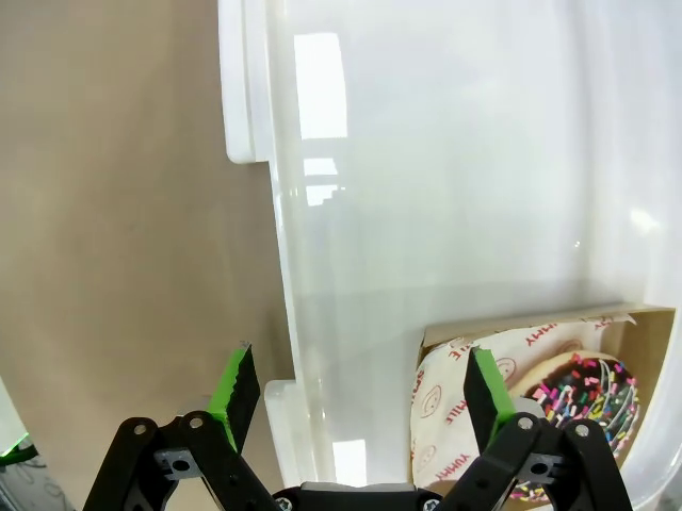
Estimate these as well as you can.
Prompt: Give the depth of the sprinkled chocolate donut at 587,395 relative to the camera.
Response: Somewhere near 15.2 centimetres.

Prompt: The point at 404,46: less than 7 centimetres from camera? Write 1 for yes and 0 for no.
Response: 0

Prompt: Which of the point at 156,161 and the point at 62,459 is the camera farther from?
Response: The point at 62,459 is further away.

Prompt: Estimate the distance from the camera to the point at 249,268.
Response: Roughly 18.1 centimetres.

